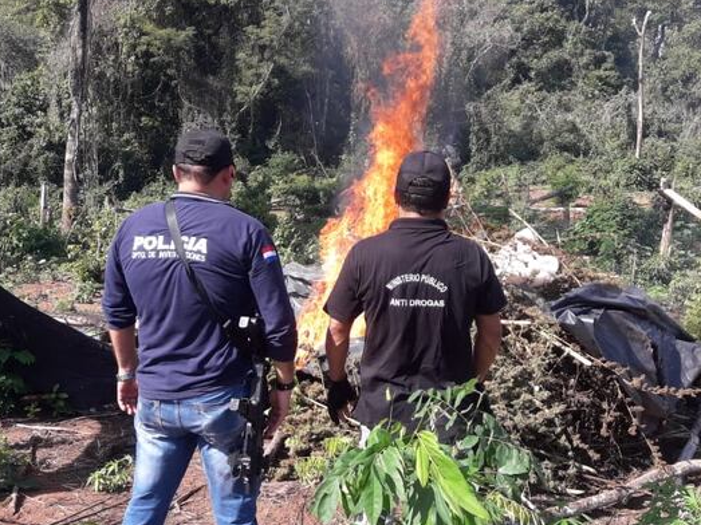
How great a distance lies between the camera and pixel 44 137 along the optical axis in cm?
2172

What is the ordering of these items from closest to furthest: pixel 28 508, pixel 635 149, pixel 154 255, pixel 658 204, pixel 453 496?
pixel 453 496 < pixel 154 255 < pixel 28 508 < pixel 658 204 < pixel 635 149

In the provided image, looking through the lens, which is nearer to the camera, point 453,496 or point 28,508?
point 453,496

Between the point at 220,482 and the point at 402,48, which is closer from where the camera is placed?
the point at 220,482

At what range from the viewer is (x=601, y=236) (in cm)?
1436

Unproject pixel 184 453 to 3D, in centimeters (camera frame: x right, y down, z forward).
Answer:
(-57, 65, 262)

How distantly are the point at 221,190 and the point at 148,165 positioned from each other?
71.1ft

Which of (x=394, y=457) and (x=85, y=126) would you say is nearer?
(x=394, y=457)

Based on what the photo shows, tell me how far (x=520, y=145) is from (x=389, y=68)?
25.8ft

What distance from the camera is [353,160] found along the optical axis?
22.6 metres

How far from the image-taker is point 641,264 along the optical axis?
12229 millimetres

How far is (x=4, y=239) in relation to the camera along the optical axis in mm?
11827

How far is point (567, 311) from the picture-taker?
4622mm

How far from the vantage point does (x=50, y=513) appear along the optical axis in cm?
383

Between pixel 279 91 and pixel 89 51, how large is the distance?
8.93 meters

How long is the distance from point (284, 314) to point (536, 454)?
2.28 meters

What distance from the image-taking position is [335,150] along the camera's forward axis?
24.9 metres

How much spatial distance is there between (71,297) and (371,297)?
8730mm

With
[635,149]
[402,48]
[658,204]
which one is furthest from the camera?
[635,149]

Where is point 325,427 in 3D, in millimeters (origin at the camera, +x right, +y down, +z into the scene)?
(-145, 947, 4389)

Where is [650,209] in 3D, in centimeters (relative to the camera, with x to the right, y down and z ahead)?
(664, -117, 1688)

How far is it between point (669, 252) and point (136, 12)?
52.4 feet

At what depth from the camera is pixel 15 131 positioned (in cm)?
2194
